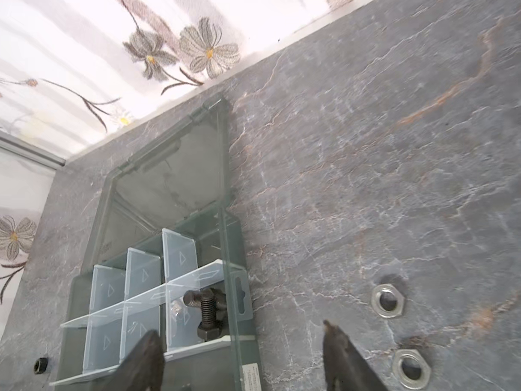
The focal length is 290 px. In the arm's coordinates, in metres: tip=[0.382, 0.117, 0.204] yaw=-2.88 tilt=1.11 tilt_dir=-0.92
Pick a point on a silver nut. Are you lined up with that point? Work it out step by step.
Silver nut: at (411, 368)
Where the gripper would land if it went straight down: (384, 350)
Offset right in the image: about 0.017 m
Offset up in the image: about -0.011 m
Image right, in the arm's axes = (cos(yaw), sin(yaw)) = (cos(-2.88), sin(-2.88)) = (-0.966, -0.259)
Image up, in the arm's axes = (-sin(yaw), cos(yaw)) = (0.259, -0.966)
Move = offset right * image right + offset up * image up = 0.017 * (-0.966, -0.259) + (-0.011) * (0.259, -0.966) = (-0.019, 0.006) m
Goal = tip + move = (0.382, 0.117) + (-0.019, 0.006) = (0.363, 0.123) m
Distance to move = sqrt((-0.019)^2 + 0.006^2) = 0.01992 m
Lined up (within 0.02 m)? 0.01992 < 0.02, so yes
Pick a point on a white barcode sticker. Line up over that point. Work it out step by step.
White barcode sticker: at (251, 384)
Where the gripper would land if it went straight down: (384, 350)
Offset right in the image: about -0.108 m
Offset up in the image: about -0.024 m
Image right, in the arm's axes = (cos(yaw), sin(yaw)) = (cos(-2.88), sin(-2.88)) = (-0.966, -0.259)
Image up, in the arm's axes = (-sin(yaw), cos(yaw)) = (0.259, -0.966)
Move = offset right * image right + offset up * image up = -0.108 * (-0.966, -0.259) + (-0.024) * (0.259, -0.966) = (0.098, 0.051) m
Goal = tip + move = (0.382, 0.117) + (0.098, 0.051) = (0.480, 0.168) m
Distance to move = sqrt(0.098^2 + 0.051^2) = 0.110 m
Lined up before moving (within 0.02 m)? 0.110 >= 0.02, so no
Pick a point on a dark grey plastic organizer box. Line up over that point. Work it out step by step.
Dark grey plastic organizer box: at (166, 245)
Where the gripper would land if it went straight down: (384, 350)
Offset right in the image: about -0.201 m
Offset up in the image: about 0.103 m
Image right, in the arm's axes = (cos(yaw), sin(yaw)) = (cos(-2.88), sin(-2.88)) = (-0.966, -0.259)
Image up, in the arm's axes = (-sin(yaw), cos(yaw)) = (0.259, -0.966)
Move = offset right * image right + offset up * image up = -0.201 * (-0.966, -0.259) + 0.103 * (0.259, -0.966) = (0.221, -0.047) m
Goal = tip + move = (0.382, 0.117) + (0.221, -0.047) = (0.603, 0.070) m
Distance to move = sqrt(0.221^2 + (-0.047)^2) = 0.226 m
Lined up before moving (within 0.02 m)? 0.226 >= 0.02, so no
